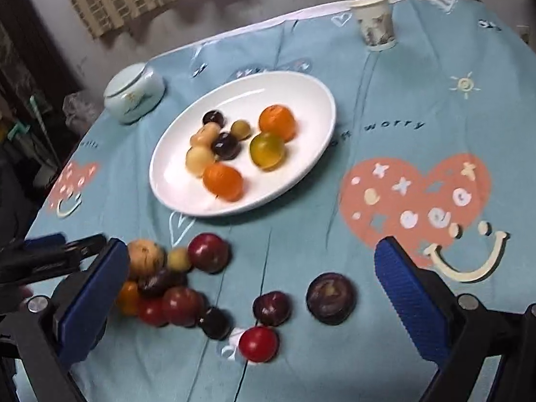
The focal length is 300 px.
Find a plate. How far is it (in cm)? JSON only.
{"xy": [245, 97], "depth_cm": 45.4}
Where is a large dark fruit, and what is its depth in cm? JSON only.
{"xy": [331, 297], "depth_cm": 20.6}
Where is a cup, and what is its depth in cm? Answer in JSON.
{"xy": [371, 12], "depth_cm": 38.6}
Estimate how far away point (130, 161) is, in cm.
47.9
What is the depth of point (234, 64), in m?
0.57
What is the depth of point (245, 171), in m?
0.35
